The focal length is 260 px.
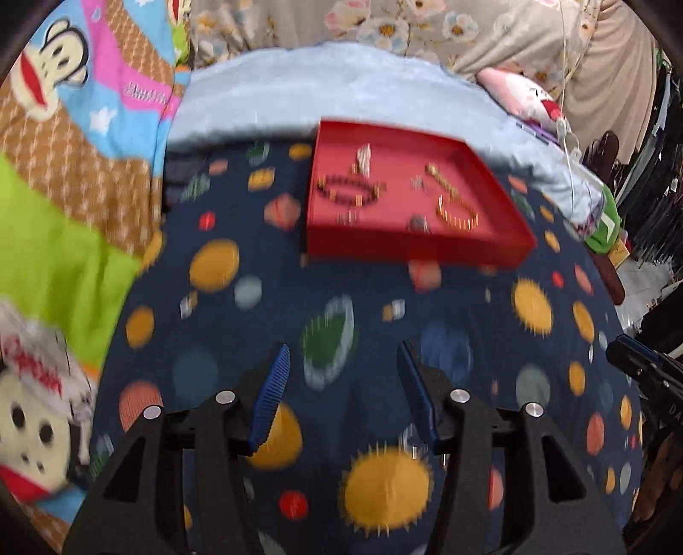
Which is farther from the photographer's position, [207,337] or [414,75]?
[414,75]

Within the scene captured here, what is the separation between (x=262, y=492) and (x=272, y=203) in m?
0.282

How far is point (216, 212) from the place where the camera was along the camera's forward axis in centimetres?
27.4

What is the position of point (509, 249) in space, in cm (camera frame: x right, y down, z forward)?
(17.3, -2.9, 23.0)

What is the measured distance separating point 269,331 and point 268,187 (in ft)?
0.628

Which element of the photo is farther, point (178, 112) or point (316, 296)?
point (178, 112)

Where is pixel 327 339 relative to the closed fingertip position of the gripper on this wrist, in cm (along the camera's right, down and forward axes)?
(-1.1, 1.3, 7.0)

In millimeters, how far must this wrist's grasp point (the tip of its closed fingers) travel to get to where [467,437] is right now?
83

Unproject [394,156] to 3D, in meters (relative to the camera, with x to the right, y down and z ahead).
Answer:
(0.083, -0.191, 0.378)

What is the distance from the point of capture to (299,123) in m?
0.355

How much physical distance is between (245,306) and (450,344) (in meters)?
0.176

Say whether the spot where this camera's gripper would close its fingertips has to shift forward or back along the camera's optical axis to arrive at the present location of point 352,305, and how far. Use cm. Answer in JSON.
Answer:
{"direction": "forward", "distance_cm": 8.9}

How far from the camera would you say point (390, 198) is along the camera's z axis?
310mm

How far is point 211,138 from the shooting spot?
33.7cm

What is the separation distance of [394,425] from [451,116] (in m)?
0.614

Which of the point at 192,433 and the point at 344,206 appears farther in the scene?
the point at 344,206

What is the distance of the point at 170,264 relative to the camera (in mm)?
225

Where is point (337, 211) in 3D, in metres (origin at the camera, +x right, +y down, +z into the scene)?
(-0.004, -0.074, 0.285)

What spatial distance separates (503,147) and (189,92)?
75.0cm

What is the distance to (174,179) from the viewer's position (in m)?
0.411

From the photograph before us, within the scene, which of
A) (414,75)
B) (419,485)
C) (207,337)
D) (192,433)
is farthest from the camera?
(414,75)

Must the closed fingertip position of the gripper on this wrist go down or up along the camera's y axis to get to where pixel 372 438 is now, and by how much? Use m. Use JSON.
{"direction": "down", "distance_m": 0.078}

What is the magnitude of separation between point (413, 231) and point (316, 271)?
9.2cm

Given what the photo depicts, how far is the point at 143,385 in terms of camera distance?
0.154 m

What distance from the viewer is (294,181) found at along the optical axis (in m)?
0.316

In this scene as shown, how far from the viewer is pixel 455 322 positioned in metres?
0.219

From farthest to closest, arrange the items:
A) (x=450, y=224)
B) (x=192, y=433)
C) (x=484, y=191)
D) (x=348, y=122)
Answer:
(x=348, y=122) → (x=484, y=191) → (x=450, y=224) → (x=192, y=433)
